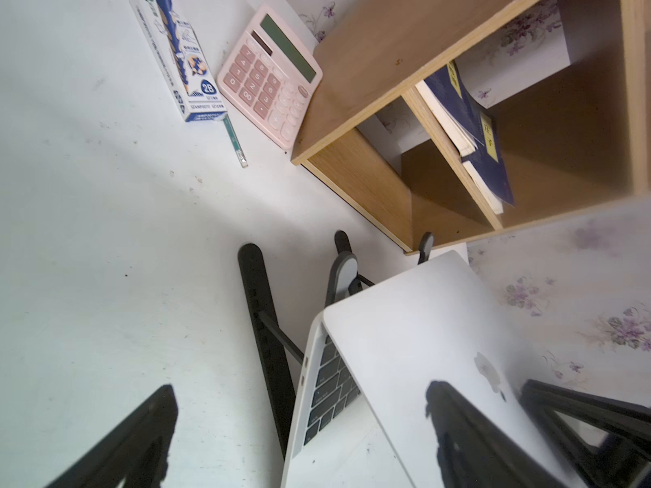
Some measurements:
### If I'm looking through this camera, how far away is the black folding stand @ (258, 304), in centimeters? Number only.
28.5

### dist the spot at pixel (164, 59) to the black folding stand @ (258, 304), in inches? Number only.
10.0

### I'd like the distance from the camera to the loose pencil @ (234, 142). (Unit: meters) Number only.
0.314

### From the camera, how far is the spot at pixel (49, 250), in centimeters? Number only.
17.8

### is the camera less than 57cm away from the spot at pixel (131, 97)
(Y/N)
Y.

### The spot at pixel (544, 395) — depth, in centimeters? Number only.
25.0

